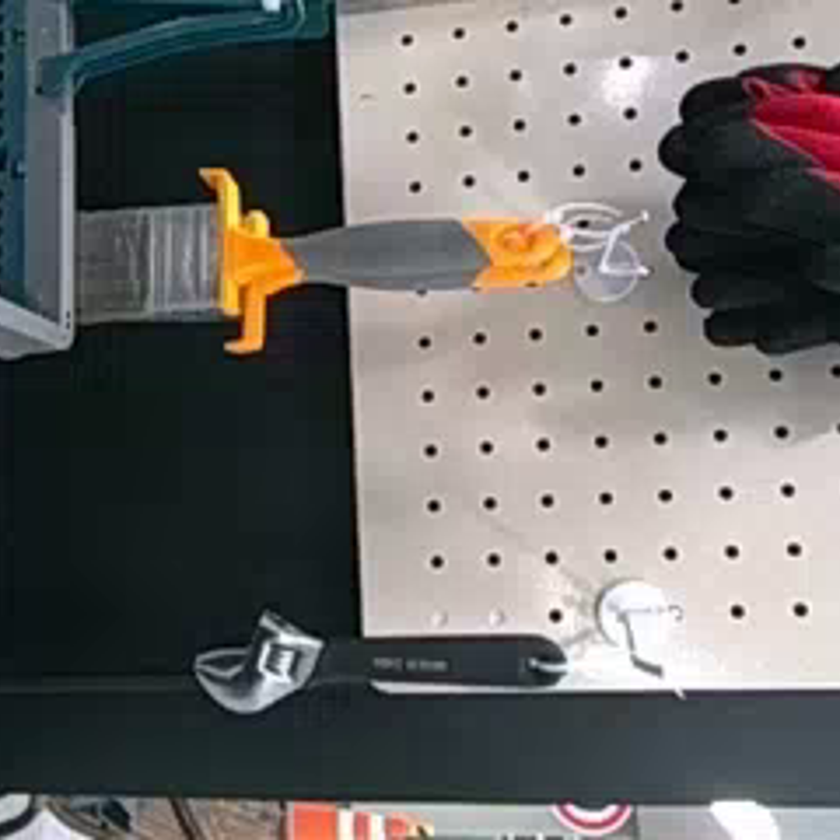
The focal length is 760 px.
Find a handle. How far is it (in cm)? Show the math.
Position in the image: (414, 659)
Edges: (320, 661), (565, 661)
Apparent size = 565 − 320 = 245 px
Real size ≈ 9.9 cm
Distance = focal length × real size / apparent size = 760 × 9.9 / 245 = 30.7 cm
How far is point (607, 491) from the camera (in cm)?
39.1
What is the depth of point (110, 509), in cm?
46.2
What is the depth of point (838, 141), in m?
0.28
